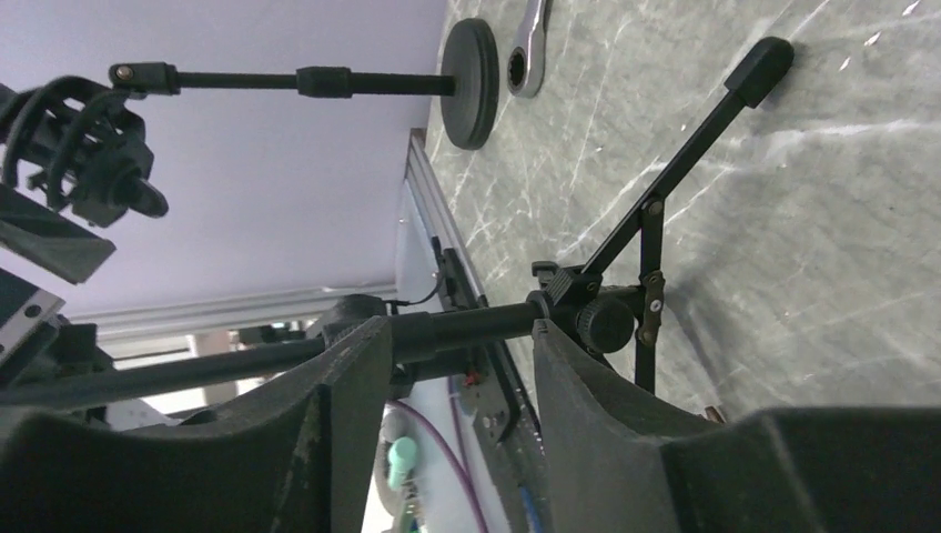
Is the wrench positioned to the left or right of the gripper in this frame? Right
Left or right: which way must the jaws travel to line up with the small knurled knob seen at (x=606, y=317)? Right
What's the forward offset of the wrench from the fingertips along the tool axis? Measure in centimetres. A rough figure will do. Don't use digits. Twenty-two centimetres
